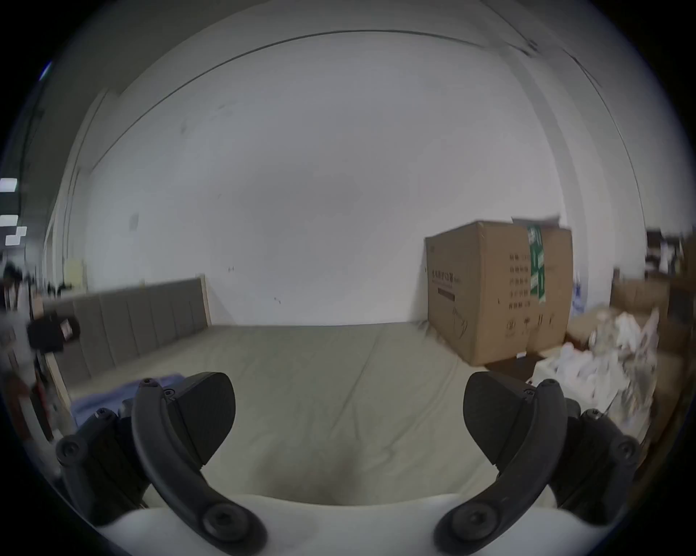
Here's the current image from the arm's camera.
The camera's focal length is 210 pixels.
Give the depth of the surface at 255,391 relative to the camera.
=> 0.522 metres
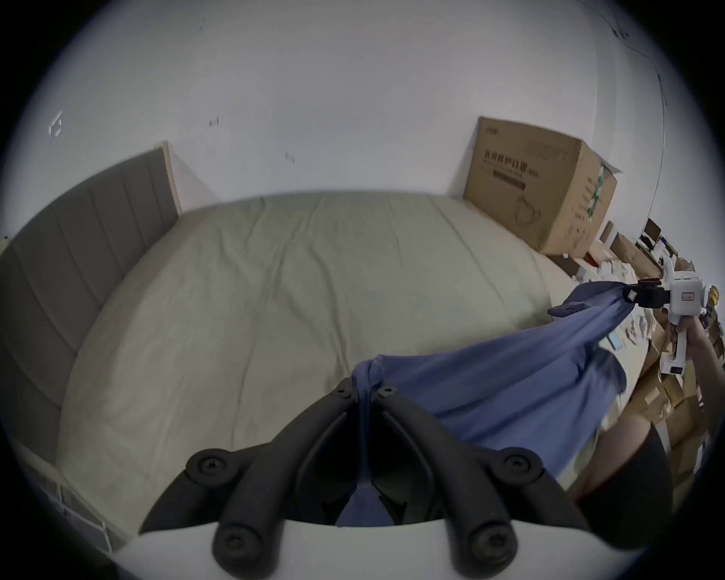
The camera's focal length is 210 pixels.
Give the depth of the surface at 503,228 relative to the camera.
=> 0.774 metres
